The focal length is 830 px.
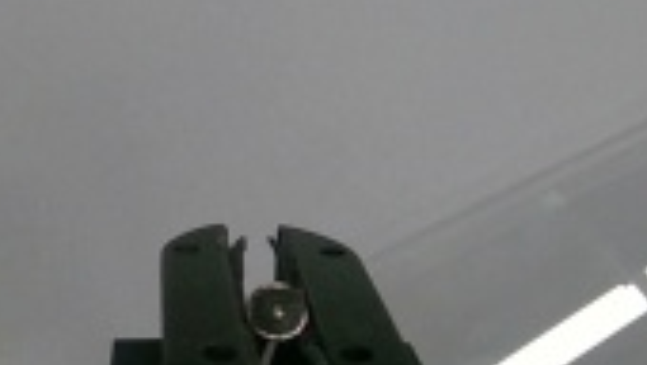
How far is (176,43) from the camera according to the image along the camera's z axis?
160mm

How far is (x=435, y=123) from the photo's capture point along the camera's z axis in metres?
0.17

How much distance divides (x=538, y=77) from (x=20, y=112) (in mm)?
104

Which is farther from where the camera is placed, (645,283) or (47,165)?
(645,283)

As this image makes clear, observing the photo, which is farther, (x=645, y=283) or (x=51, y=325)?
(x=645, y=283)

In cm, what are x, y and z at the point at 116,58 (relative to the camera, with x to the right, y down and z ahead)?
(-4.0, -2.4, 15.6)

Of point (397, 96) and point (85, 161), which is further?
point (397, 96)

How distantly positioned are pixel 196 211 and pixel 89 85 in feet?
0.10

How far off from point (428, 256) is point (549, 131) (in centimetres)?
3.8

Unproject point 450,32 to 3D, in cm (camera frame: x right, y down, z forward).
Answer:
(2.4, -3.0, 17.8)

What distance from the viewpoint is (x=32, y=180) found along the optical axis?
5.65 inches

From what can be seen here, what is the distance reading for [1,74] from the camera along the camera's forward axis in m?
0.15

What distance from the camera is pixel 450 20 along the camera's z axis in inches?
7.05

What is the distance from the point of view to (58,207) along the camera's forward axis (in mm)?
143

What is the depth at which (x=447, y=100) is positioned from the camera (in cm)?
17.3

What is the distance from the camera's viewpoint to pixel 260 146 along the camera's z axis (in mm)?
158

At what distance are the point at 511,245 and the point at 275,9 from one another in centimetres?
6.5

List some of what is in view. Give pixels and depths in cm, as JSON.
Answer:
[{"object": "small metal pin", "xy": [279, 309], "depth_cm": 9.1}]
